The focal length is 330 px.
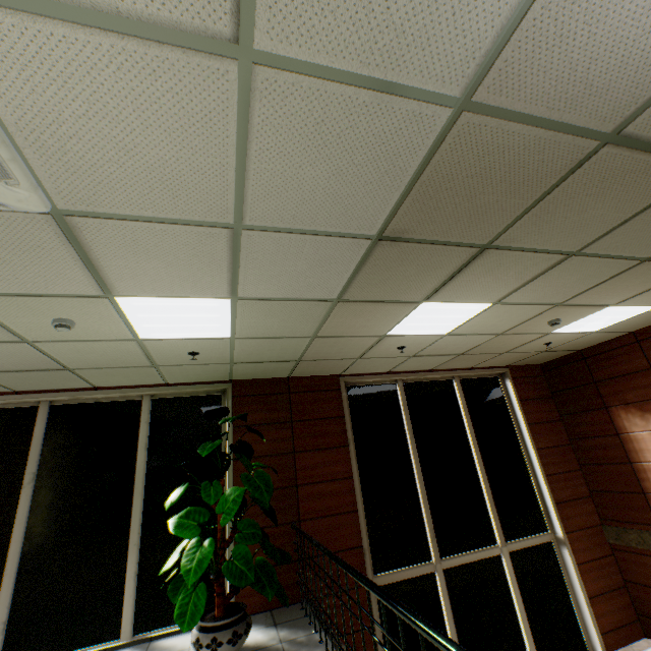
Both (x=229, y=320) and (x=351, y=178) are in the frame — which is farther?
(x=229, y=320)

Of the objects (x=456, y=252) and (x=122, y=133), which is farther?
(x=456, y=252)

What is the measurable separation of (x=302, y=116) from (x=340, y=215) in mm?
715

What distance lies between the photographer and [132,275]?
2.48 metres

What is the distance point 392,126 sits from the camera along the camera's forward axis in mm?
1612

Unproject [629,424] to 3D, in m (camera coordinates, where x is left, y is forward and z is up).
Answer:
(-5.59, 5.99, -1.83)

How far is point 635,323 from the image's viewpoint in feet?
18.0

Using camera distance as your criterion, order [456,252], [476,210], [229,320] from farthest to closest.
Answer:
[229,320] → [456,252] → [476,210]

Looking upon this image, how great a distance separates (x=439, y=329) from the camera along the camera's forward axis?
450 centimetres

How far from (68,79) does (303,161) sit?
100 cm

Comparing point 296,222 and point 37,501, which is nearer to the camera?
point 296,222

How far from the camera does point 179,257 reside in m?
2.36

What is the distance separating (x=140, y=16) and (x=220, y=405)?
523cm

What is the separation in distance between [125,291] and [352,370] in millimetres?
4166

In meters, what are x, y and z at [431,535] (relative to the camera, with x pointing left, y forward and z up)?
(-1.83, 5.62, -3.62)

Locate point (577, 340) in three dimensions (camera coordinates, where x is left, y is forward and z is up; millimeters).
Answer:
(-4653, 6016, -273)

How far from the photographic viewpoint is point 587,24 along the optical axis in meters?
1.31

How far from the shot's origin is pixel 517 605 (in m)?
5.54

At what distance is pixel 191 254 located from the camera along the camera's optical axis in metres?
2.35

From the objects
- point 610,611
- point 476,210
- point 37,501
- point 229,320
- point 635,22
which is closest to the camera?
point 635,22

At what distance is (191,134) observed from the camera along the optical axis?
1.53 metres

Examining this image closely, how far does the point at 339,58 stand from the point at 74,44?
966 millimetres

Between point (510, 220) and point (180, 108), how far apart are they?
2254 mm
